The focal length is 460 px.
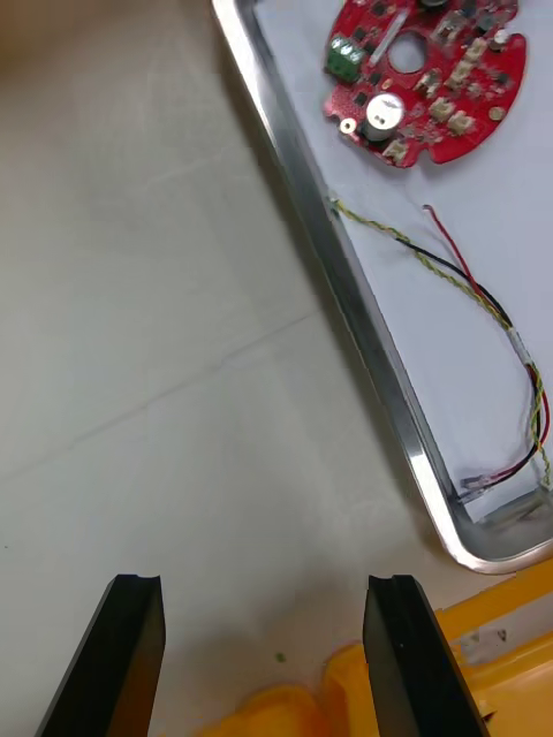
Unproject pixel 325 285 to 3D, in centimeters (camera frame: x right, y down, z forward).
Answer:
(3.1, -4.4, 24.0)

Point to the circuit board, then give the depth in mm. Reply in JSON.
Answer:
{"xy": [421, 76], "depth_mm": 209}

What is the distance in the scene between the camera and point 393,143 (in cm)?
21.2

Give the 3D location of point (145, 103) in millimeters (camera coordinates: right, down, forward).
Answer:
(-57, -126, 214)

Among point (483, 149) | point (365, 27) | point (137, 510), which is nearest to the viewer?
point (365, 27)

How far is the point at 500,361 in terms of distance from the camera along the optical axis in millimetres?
258

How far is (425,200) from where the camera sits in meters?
0.234

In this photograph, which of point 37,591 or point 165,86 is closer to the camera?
point 165,86

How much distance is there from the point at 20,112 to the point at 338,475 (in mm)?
245

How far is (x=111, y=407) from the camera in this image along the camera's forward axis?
244 millimetres

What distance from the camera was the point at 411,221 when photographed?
0.236 metres

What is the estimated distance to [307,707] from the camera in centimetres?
29.1

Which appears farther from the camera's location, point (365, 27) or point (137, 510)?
point (137, 510)

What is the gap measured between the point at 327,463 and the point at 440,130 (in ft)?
0.591

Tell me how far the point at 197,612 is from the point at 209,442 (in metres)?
0.112

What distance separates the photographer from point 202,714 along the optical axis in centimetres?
29.9

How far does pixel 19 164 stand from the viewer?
21.4 cm

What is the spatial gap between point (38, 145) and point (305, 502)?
9.13 inches
